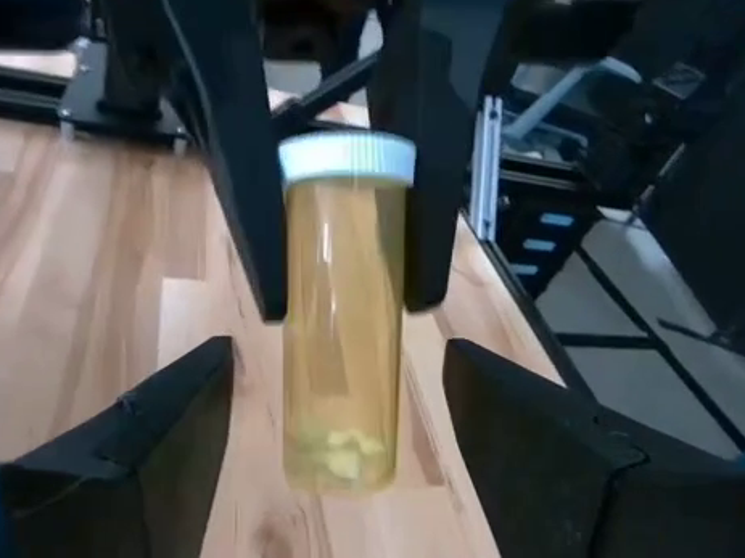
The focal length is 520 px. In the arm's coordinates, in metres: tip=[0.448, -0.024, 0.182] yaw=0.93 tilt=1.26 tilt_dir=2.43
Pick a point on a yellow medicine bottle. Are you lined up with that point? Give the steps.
Yellow medicine bottle: at (345, 319)
Going straight down, the gripper lands at: (349, 363)
Gap right in the picture ≈ -0.006 m
Gap up in the picture ≈ -0.005 m, after correcting for the viewing angle (in raw pixels, the point is above the landing spot)
Picture right, in the arm's axes = (cos(yaw), sin(yaw)) = (cos(0.93), sin(0.93)) = (0.598, 0.802)
Picture up, in the arm's axes = (-sin(yaw), cos(yaw)) = (-0.802, 0.598)
Move = gap right × picture right + gap up × picture up = -0.006 × (0.598, 0.802) + (-0.005) × (-0.802, 0.598) = (0.000, -0.008) m
Goal = tip + move = (0.448, -0.024) + (0.000, -0.008) = (0.448, -0.032) m
Distance to move = √(0.000² + (-0.008)²) = 0.008 m
Lined up (within 0.02 m)? 0.008 < 0.02, so yes
